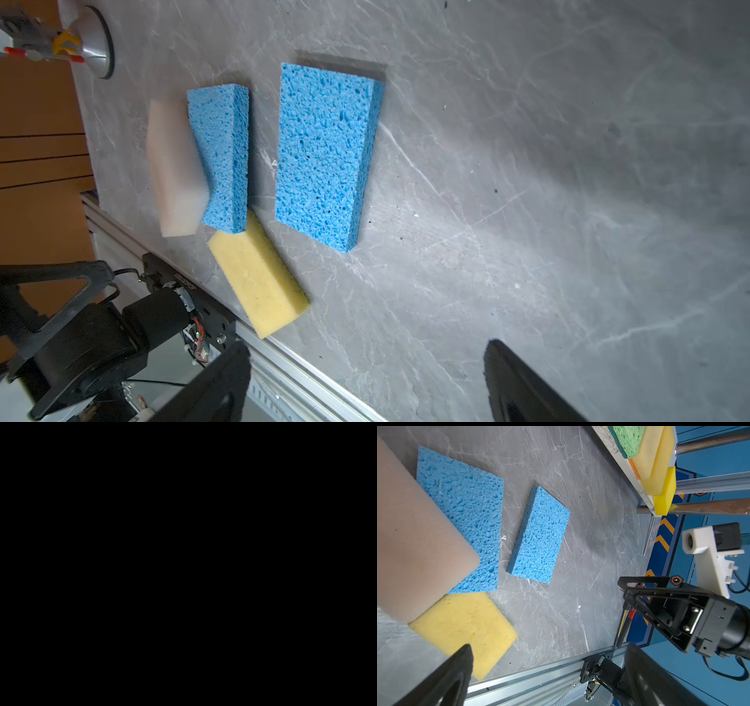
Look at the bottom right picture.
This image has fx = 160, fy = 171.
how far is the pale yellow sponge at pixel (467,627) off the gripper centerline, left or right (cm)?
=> Left by 9.3cm
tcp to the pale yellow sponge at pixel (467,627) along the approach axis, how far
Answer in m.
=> 0.069m
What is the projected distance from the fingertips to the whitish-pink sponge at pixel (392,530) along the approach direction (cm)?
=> 4.5cm
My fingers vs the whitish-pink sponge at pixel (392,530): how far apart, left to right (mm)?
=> Left by 106mm
